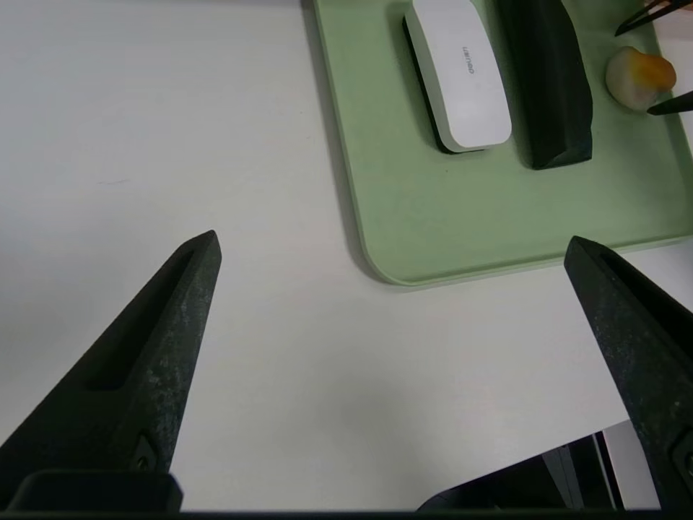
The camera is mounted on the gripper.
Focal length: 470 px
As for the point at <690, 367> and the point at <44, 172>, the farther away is the point at <44, 172>.
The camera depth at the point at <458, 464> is 32.5 centimetres.
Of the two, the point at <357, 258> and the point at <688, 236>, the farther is the point at <688, 236>.
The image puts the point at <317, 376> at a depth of 30.2 centimetres.
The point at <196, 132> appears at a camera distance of 30.5 centimetres.
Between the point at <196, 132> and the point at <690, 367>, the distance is 29.4 centimetres.
